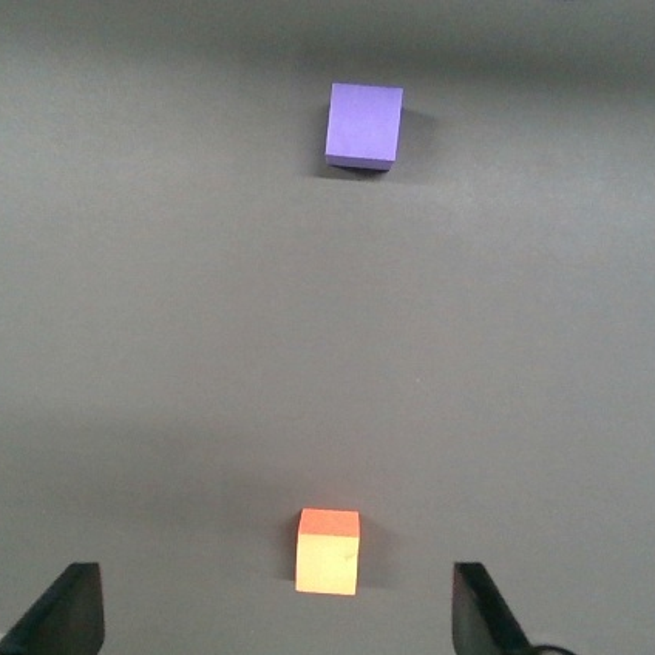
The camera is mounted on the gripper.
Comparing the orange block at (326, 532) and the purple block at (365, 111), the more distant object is the orange block.
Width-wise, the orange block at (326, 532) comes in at 2.3 inches.
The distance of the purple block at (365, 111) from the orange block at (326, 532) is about 15.3 inches.
